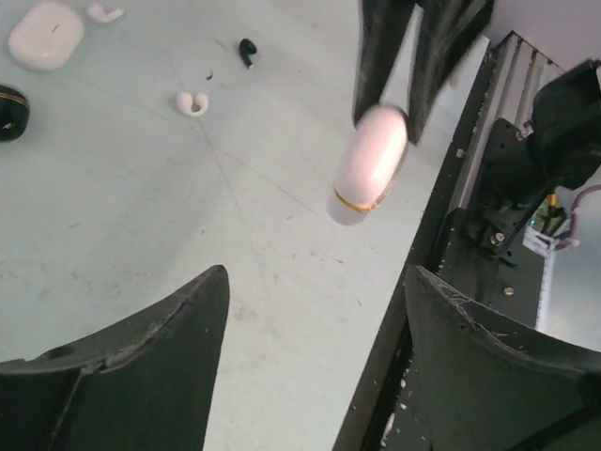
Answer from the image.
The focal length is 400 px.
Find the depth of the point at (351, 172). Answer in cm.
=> 16.1 cm.
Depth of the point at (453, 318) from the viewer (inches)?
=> 3.7 in.
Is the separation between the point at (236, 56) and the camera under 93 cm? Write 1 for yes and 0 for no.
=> 1
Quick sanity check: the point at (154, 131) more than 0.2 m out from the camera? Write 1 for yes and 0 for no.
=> 1
